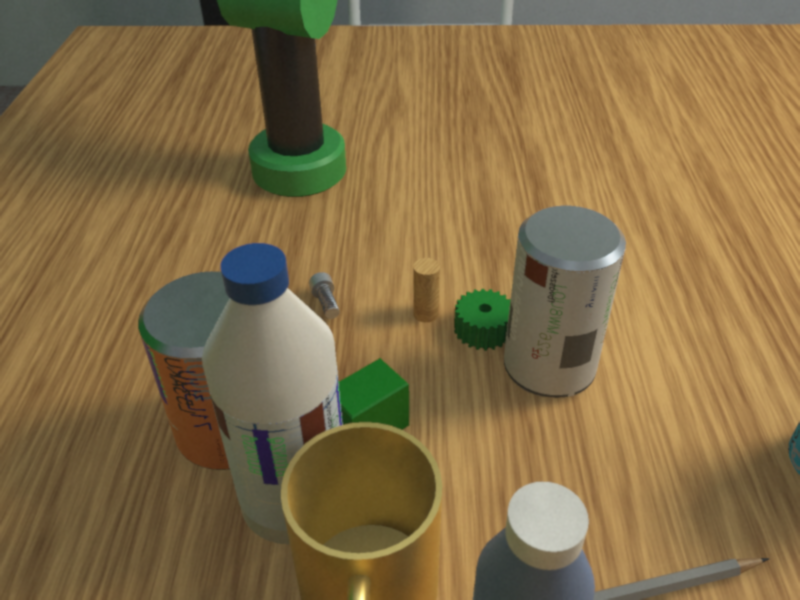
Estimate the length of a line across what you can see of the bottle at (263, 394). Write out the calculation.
Real span ≈ 6.3 cm
Endpoints: (214, 407), (337, 375)
Span in pixels = √((337 - 214)² + (407 - 375)²) = 127 px
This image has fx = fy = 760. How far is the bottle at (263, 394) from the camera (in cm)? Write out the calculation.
Distance from the camera = focal length · real span / span in pixels = 760 · 6.3 / 127 = 37.7 cm
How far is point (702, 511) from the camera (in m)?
0.46
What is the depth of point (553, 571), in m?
0.29
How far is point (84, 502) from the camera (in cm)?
47.0
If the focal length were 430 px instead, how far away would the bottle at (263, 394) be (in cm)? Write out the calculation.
Distance from the camera = focal length · real span / span in pixels = 430 · 6.3 / 127 = 21.3 cm
